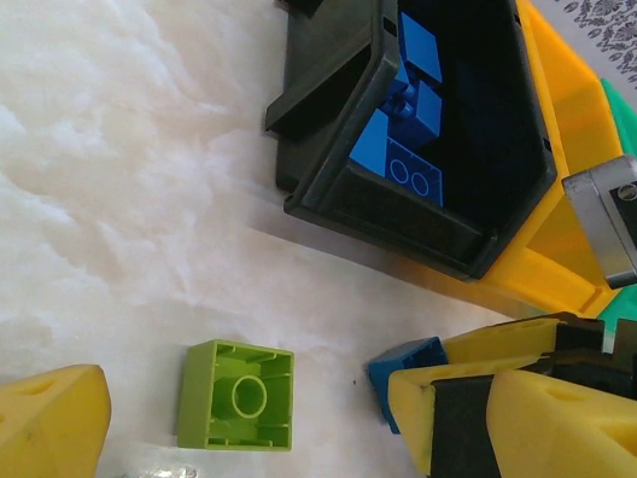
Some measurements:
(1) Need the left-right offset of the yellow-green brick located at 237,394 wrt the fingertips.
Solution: 2.0 centimetres to the left
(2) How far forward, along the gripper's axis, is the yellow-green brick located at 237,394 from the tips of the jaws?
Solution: 4.7 centimetres
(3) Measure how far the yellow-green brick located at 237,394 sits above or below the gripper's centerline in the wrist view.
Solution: 5.0 centimetres down
